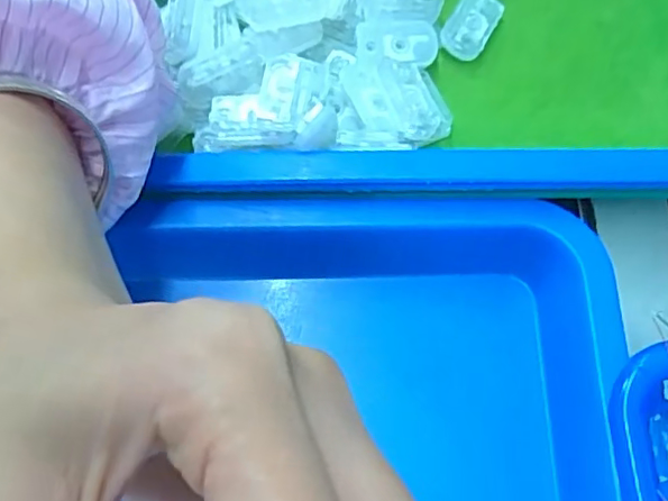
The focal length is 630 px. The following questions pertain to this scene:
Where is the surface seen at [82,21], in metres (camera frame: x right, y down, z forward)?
(-0.078, -0.070, 0.203)

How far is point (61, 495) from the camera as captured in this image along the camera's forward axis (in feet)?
0.333

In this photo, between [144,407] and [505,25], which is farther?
[505,25]

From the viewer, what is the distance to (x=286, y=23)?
289 mm

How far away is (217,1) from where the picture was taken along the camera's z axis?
11.72 inches

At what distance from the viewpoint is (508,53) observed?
302 millimetres

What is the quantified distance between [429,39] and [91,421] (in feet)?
0.805

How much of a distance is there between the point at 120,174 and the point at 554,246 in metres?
0.170

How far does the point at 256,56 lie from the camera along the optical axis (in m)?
0.282

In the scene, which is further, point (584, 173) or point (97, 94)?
point (584, 173)

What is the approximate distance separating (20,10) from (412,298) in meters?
0.175

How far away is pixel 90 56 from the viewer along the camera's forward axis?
0.214m

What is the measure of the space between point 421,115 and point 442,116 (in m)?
0.014

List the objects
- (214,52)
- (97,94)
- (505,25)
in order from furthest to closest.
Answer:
1. (505,25)
2. (214,52)
3. (97,94)

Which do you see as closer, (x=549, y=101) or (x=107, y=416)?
(x=107, y=416)

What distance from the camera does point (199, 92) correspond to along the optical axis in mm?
283

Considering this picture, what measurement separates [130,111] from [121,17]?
0.030 meters

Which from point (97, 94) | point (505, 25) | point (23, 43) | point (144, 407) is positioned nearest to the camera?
point (144, 407)

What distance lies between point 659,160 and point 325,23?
15.8 cm

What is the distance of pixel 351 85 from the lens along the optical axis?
0.925ft

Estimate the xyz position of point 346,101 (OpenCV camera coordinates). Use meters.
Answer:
(0.006, -0.066, 0.285)

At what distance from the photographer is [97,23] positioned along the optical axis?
0.672ft

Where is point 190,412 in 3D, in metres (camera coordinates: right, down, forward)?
(-0.021, 0.024, 0.092)
